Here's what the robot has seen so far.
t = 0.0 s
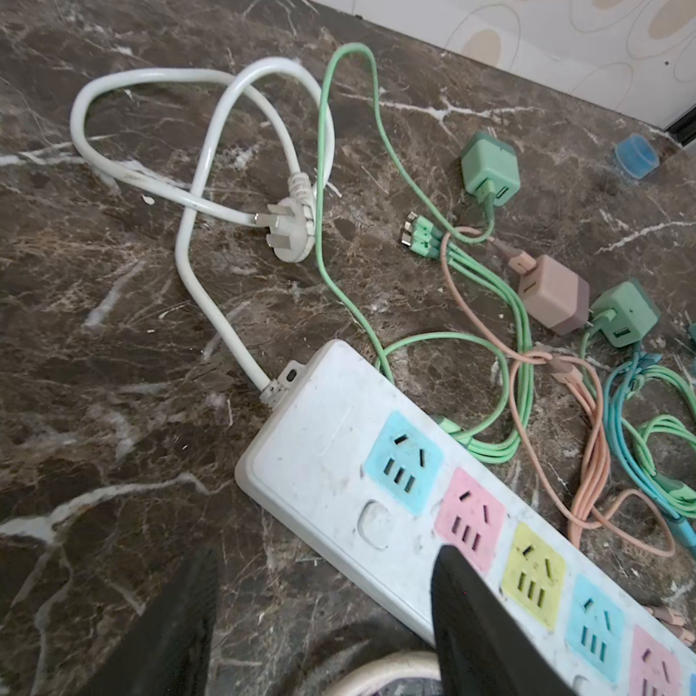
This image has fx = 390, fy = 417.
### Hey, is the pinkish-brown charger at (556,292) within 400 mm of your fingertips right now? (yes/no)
yes

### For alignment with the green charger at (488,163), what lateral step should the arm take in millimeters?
right by 136

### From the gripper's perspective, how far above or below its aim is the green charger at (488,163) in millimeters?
up by 72

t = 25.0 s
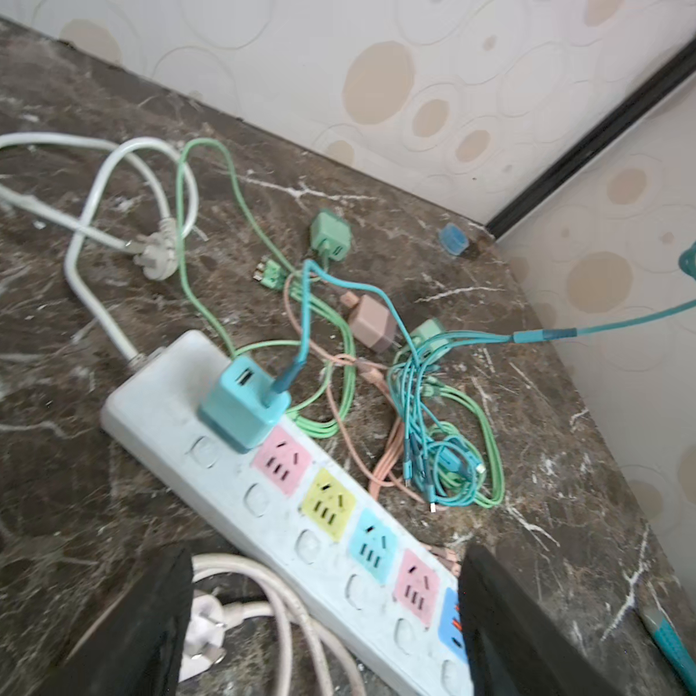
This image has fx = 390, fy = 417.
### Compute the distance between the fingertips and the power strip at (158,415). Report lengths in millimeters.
163

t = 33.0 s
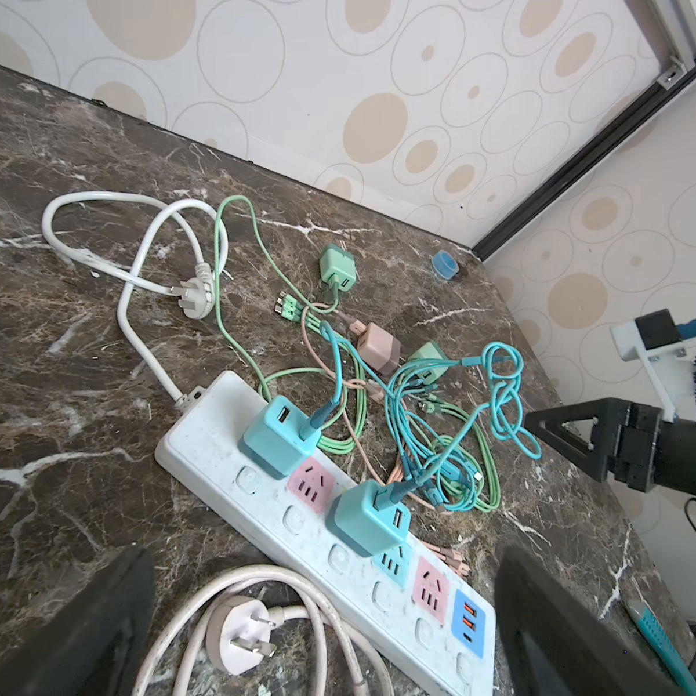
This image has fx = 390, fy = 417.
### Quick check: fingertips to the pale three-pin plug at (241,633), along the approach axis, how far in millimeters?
73

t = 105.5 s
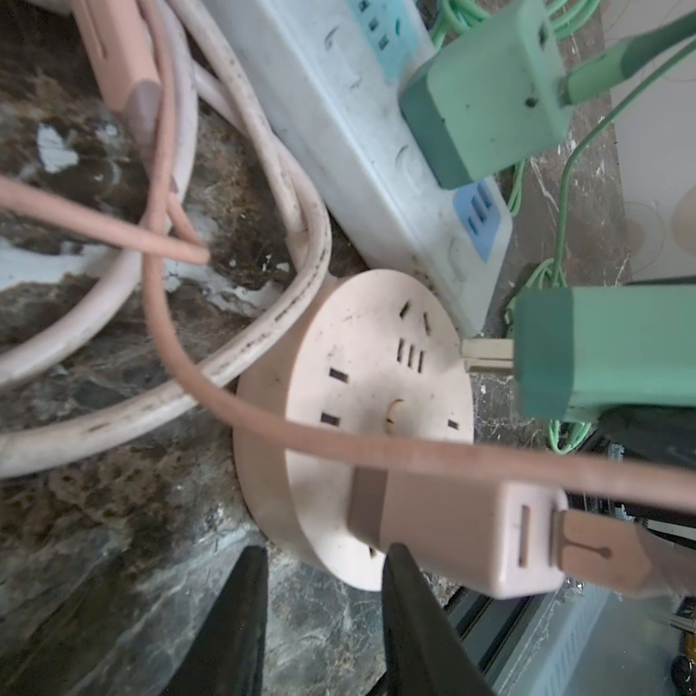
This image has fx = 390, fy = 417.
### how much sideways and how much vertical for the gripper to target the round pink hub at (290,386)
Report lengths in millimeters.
left by 8, up by 32

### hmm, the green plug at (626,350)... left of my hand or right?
right

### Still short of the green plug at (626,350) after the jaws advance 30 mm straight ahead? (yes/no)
no

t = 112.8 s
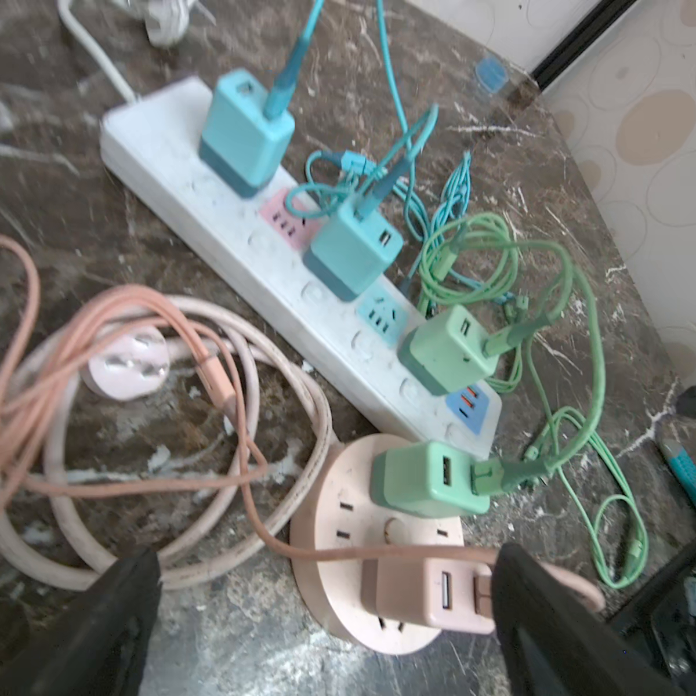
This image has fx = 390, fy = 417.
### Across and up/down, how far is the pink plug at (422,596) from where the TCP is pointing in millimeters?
right by 41, down by 65

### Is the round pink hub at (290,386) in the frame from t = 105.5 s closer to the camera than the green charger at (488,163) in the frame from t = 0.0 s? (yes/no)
yes

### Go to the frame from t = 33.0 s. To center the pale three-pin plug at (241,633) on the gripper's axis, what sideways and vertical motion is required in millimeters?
left by 46, down by 153

